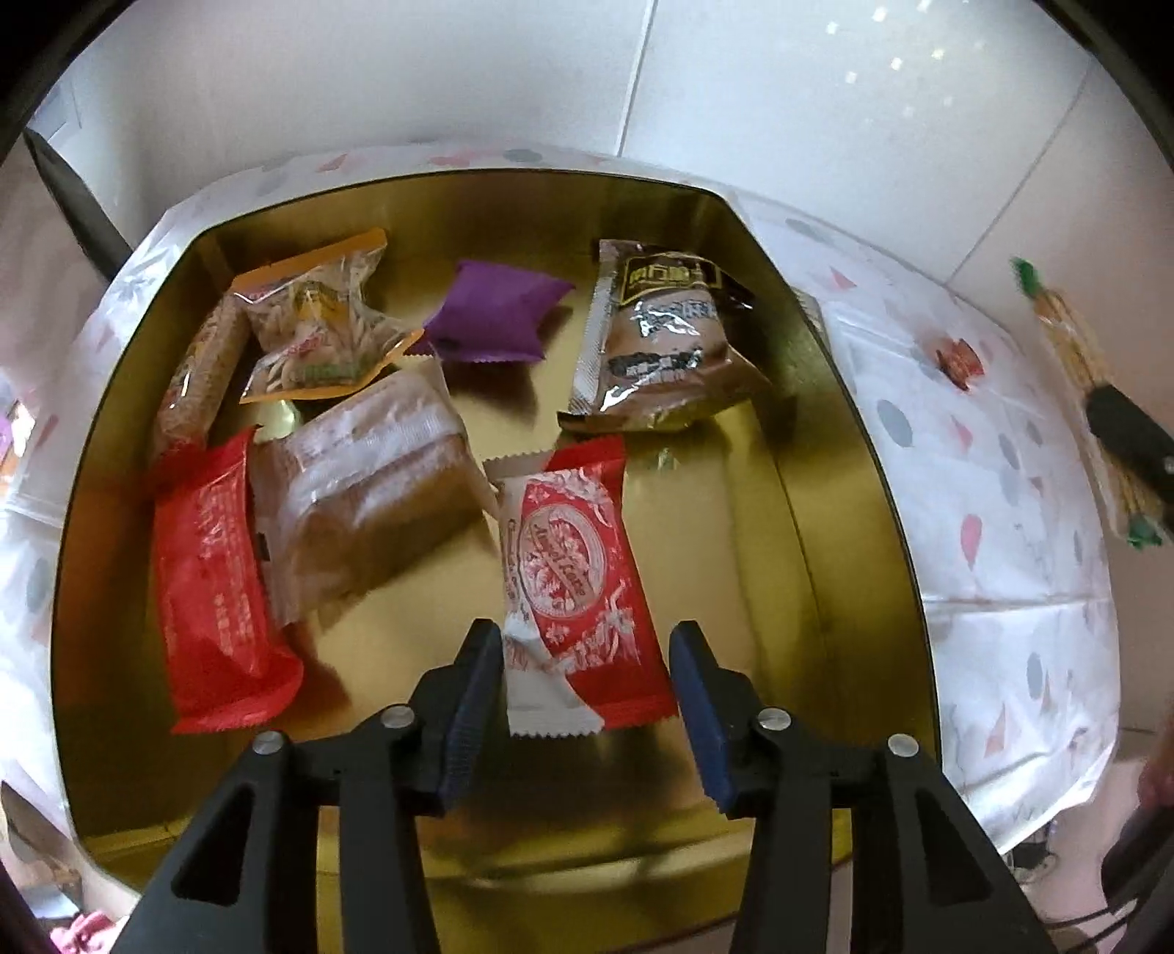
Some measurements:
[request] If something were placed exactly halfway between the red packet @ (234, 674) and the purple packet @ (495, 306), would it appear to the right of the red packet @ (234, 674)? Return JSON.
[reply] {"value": "yes"}
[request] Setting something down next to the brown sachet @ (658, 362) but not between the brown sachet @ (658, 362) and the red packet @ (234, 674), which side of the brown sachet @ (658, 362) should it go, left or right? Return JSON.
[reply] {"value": "right"}
